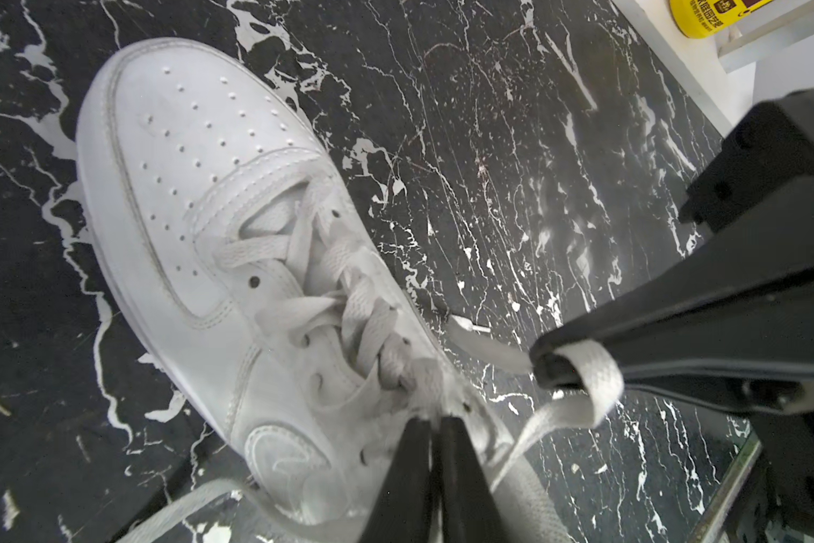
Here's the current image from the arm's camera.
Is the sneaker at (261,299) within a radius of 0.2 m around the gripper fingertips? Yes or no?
Yes.
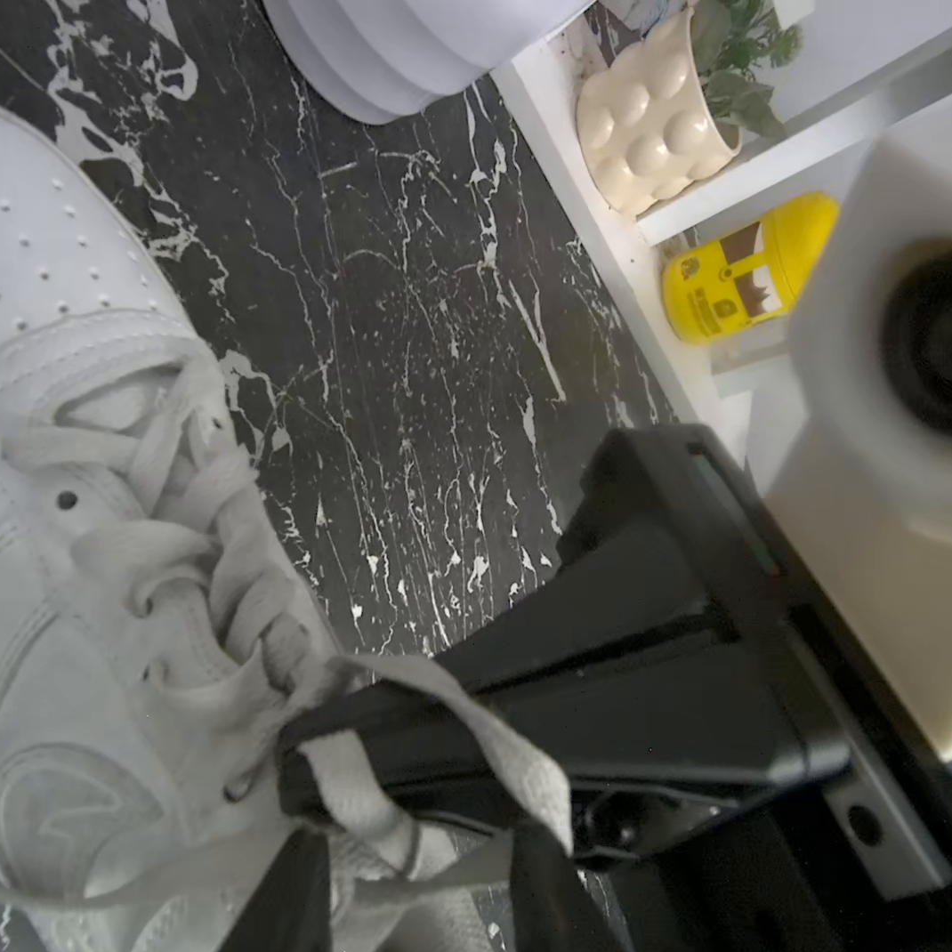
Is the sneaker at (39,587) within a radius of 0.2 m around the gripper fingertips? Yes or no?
Yes.
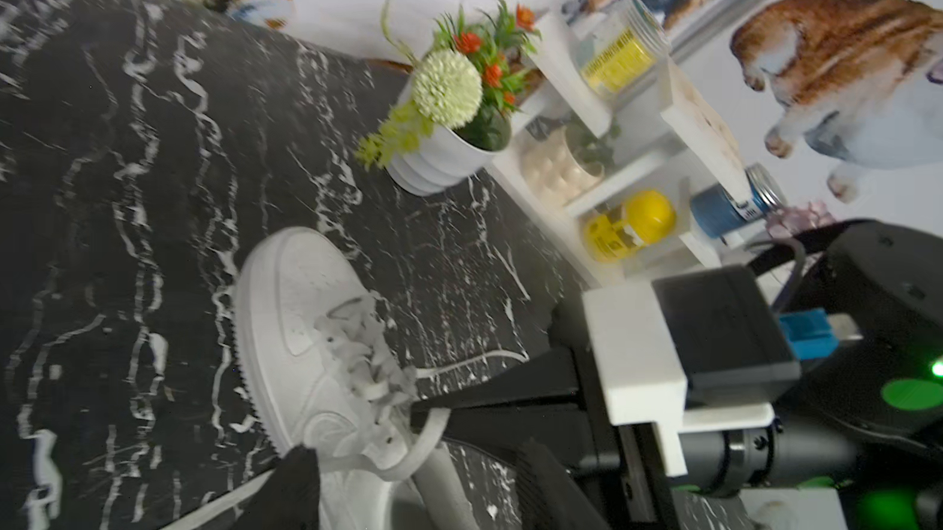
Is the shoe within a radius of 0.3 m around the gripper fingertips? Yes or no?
Yes.
